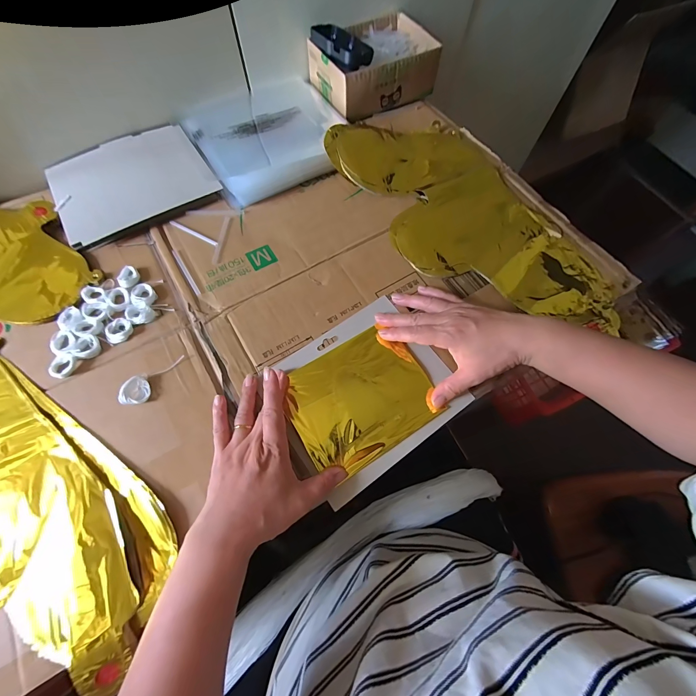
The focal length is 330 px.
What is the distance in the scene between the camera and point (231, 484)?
11.36 inches

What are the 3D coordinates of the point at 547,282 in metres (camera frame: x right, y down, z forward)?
(0.266, -0.088, 0.434)

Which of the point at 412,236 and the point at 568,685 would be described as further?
the point at 412,236

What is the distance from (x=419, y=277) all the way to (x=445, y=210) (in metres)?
0.127

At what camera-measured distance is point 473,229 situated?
1.546 feet

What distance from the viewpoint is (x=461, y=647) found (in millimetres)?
236

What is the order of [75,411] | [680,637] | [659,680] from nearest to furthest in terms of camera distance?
[659,680] → [680,637] → [75,411]

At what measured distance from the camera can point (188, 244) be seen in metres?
0.446

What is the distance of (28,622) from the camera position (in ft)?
0.903

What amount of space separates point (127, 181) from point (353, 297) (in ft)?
1.263

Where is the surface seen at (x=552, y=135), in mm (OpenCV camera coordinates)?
(776, -806, 1229)

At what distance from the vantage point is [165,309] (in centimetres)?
40.5

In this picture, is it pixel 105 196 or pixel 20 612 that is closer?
pixel 20 612

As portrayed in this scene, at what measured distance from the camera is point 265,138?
0.507 m

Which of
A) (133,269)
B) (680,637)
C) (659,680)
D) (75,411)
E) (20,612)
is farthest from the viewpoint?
(133,269)

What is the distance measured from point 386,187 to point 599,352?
1.147 feet

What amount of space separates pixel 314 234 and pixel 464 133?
0.332 m

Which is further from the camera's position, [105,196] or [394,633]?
[105,196]

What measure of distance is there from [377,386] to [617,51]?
1.414 m

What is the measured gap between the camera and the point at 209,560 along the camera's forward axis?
0.820 feet

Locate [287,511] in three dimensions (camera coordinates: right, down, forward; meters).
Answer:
(-0.053, 0.143, 0.287)

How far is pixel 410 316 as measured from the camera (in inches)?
14.95

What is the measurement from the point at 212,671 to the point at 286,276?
37.3cm
